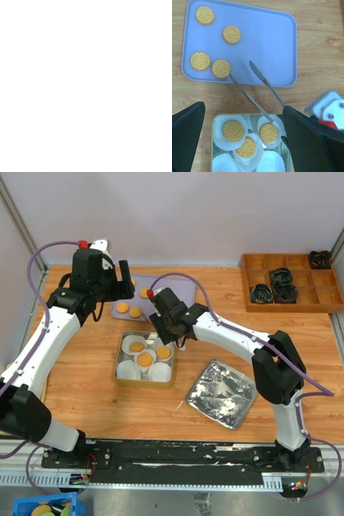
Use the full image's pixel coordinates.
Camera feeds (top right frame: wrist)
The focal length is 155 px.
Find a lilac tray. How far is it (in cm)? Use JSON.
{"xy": [268, 39], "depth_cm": 44.0}
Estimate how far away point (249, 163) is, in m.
0.380
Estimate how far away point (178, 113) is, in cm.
11.2
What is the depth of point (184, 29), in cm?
38.6
